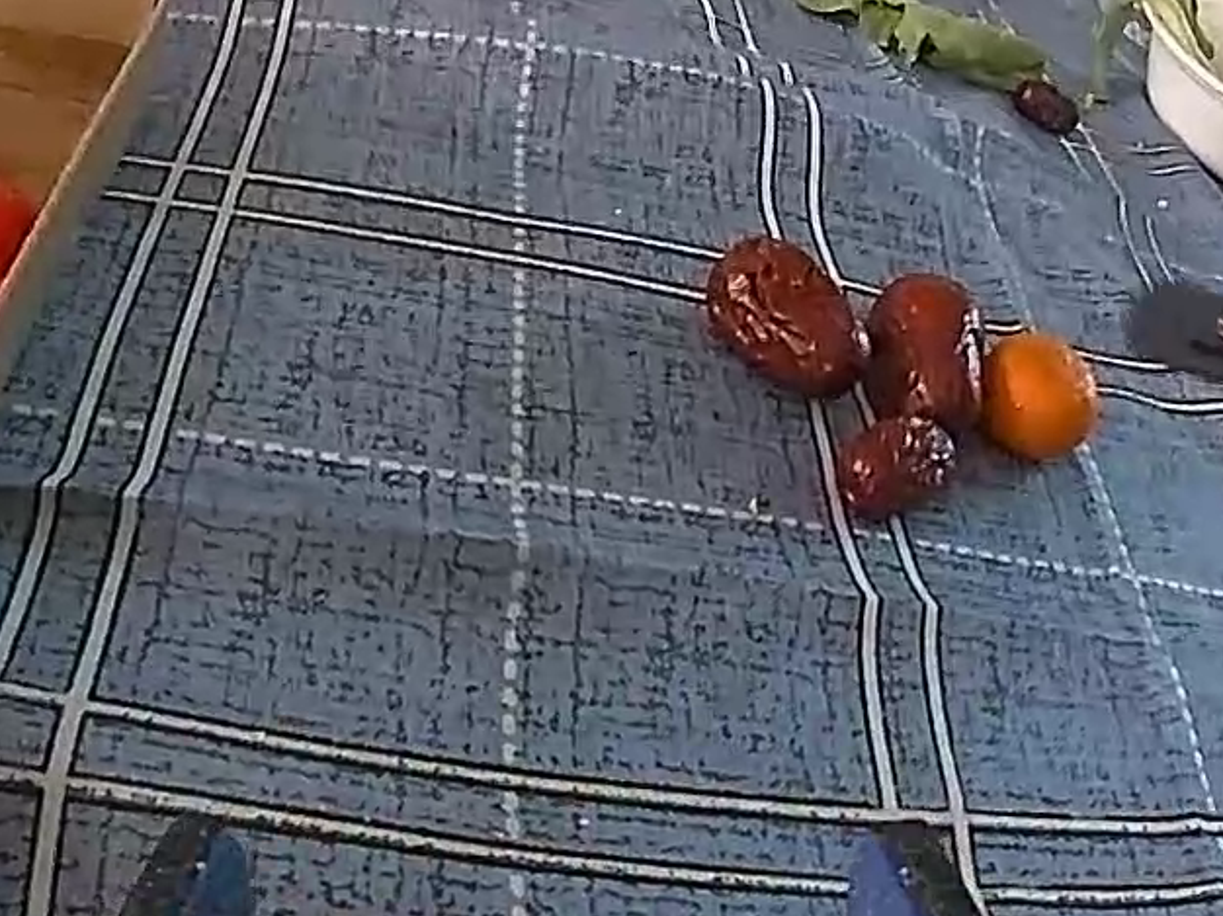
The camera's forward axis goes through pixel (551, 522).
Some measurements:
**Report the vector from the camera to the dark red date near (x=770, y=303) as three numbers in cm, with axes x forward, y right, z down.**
[26.7, 5.0, -5.1]

